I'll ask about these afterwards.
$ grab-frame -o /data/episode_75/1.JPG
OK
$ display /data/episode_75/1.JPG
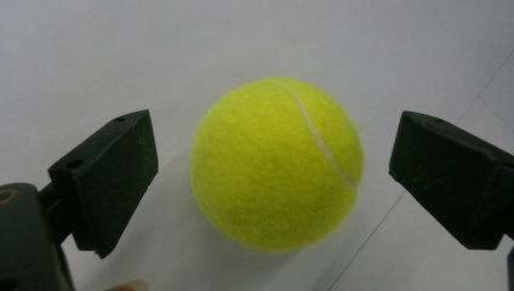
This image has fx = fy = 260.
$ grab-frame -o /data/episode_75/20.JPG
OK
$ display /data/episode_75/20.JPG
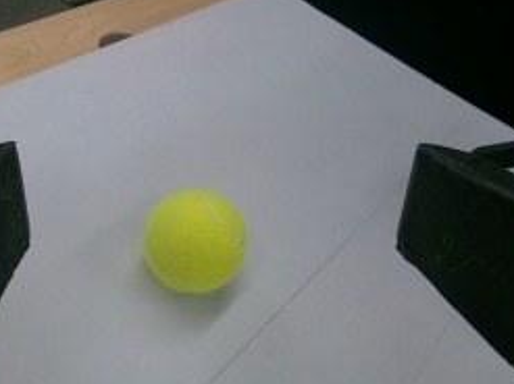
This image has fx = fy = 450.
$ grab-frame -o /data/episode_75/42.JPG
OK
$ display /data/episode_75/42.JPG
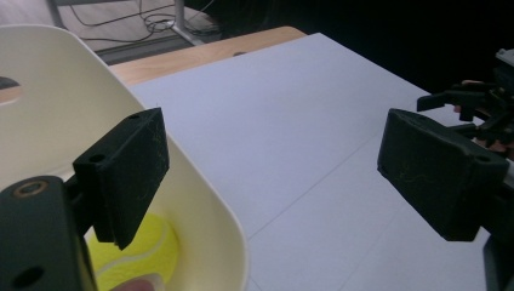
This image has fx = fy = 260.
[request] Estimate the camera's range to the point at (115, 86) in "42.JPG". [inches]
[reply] Roughly 7.1 inches
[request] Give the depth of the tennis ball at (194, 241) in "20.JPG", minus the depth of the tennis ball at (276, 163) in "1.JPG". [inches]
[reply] 7.3 inches
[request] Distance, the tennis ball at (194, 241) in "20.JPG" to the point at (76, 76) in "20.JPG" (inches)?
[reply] Roughly 9.5 inches
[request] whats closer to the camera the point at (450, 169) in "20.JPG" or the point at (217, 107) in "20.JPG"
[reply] The point at (450, 169) in "20.JPG"
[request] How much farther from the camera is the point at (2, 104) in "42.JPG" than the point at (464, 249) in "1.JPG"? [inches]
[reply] 2.8 inches
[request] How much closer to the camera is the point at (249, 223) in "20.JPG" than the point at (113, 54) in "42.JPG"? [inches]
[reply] 52.2 inches
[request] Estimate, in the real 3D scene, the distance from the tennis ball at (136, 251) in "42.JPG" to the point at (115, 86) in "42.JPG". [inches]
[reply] Roughly 4.6 inches
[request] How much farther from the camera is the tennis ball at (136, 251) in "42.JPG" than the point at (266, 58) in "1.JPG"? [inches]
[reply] 1.3 inches
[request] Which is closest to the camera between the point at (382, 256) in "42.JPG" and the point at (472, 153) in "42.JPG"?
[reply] The point at (472, 153) in "42.JPG"
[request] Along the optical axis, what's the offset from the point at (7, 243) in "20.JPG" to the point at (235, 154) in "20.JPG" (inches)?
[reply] Roughly 12.5 inches
